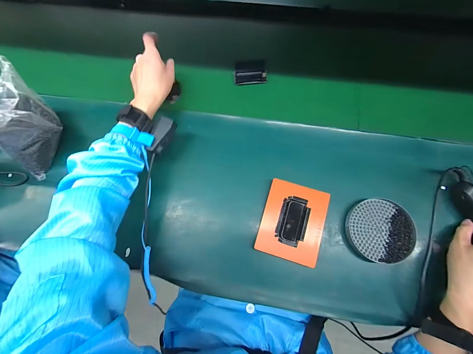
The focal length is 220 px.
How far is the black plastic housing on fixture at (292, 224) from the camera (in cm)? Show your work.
Edge pixels: (299, 197), (286, 244)
Actual size ~ 9.1 cm
Size in the image = sqrt((299 - 286)**2 + (244 - 197)**2) = 49 px
Distance from the camera = focal length * actual size / size in the image = 220 * 9.1 / 49 = 40.9 cm
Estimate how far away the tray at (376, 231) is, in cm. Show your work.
Edge pixels: (344, 231), (415, 231)
Actual size ~ 12.9 cm
Size in the image = 415 - 344 = 71 px
Distance from the camera = focal length * actual size / size in the image = 220 * 12.9 / 71 = 40.0 cm
